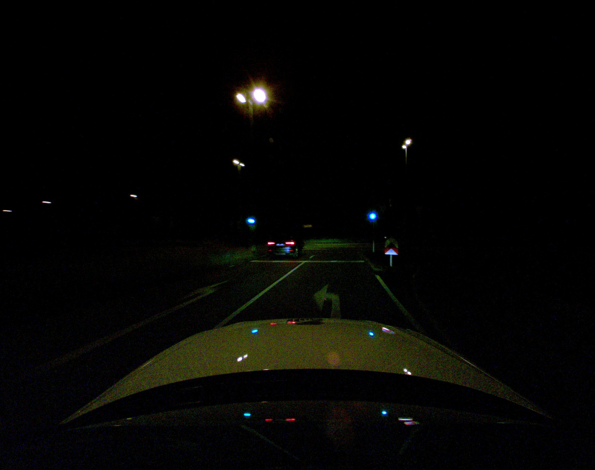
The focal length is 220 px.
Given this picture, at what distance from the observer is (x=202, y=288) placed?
20.5 ft

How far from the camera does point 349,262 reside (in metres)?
11.5

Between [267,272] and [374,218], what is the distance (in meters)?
34.1

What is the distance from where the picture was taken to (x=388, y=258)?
11629 mm

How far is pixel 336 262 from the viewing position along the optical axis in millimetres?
11528

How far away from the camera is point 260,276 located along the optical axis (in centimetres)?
809

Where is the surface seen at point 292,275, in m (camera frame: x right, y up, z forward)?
(-0.34, -1.52, 8.21)

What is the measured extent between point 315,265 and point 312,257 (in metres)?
3.38

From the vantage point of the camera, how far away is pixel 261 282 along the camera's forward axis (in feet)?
23.3

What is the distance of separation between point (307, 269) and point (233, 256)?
389cm

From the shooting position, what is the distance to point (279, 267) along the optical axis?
10368mm

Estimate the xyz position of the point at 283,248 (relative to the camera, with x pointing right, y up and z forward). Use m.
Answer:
(-1.11, -0.90, 13.44)

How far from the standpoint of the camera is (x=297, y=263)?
11.4m

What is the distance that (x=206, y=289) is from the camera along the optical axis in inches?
239

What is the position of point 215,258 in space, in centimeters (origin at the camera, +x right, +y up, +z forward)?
(-382, -109, 990)
